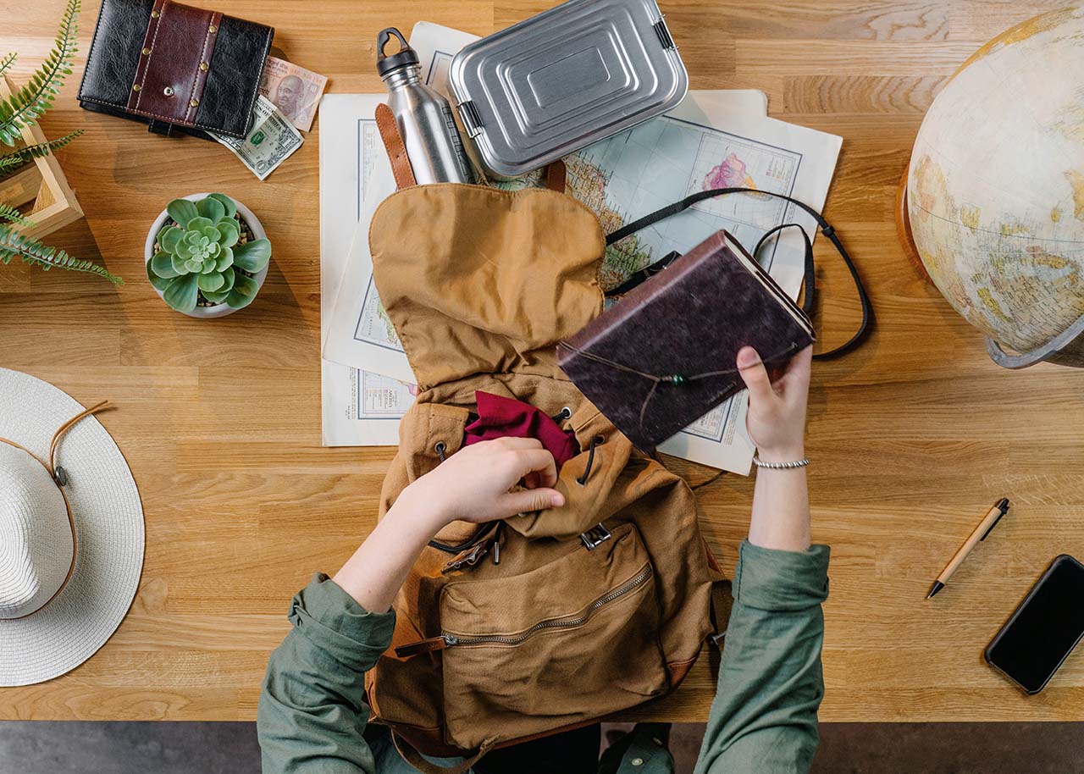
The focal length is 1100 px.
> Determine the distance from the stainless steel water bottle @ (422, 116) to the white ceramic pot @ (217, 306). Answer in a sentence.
The Euclidean distance from the stainless steel water bottle @ (422, 116) to the white ceramic pot @ (217, 306) measures 0.282 metres.
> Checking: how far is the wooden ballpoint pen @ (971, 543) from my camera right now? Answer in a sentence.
The wooden ballpoint pen @ (971, 543) lies at roughly 1.155 metres from the camera.
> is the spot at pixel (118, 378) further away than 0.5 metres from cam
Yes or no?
Yes
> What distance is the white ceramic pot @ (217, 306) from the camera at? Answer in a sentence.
Measured from the camera, the white ceramic pot @ (217, 306) is 1.109 metres away.
